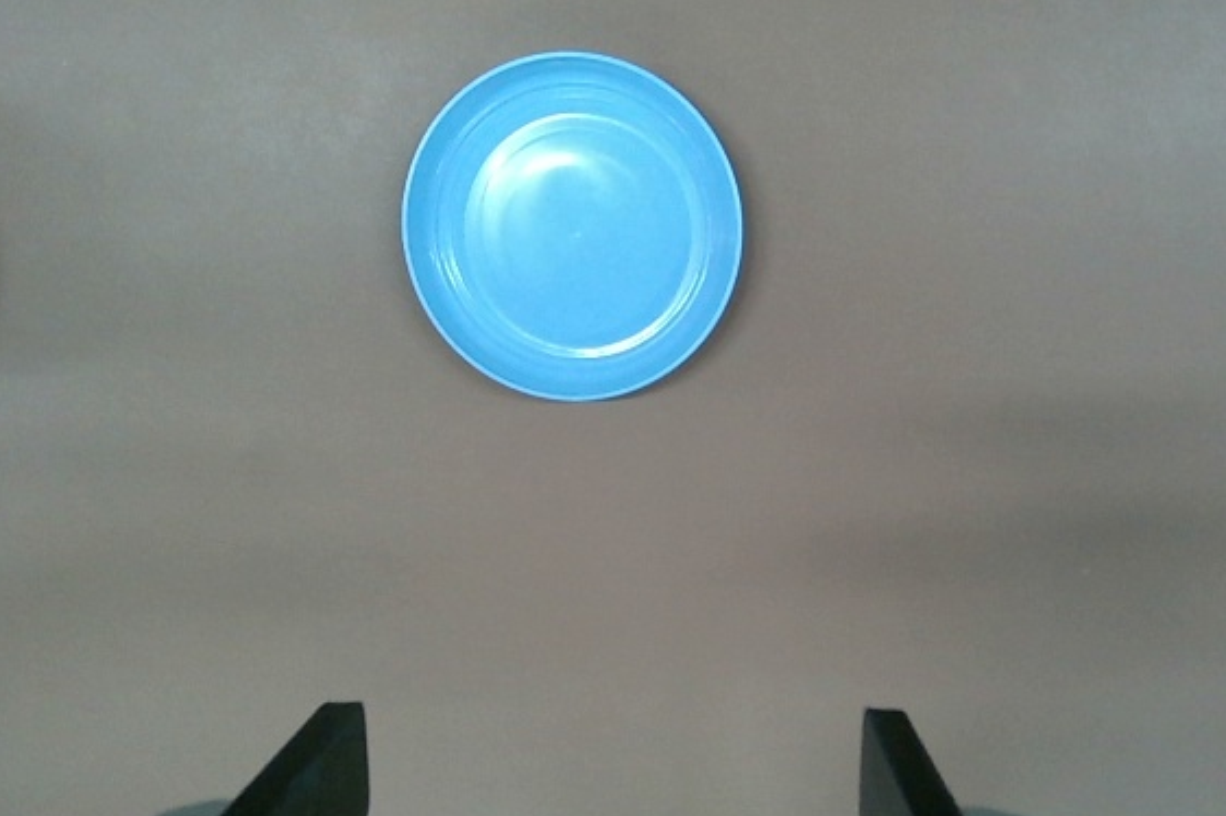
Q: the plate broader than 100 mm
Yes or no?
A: Yes
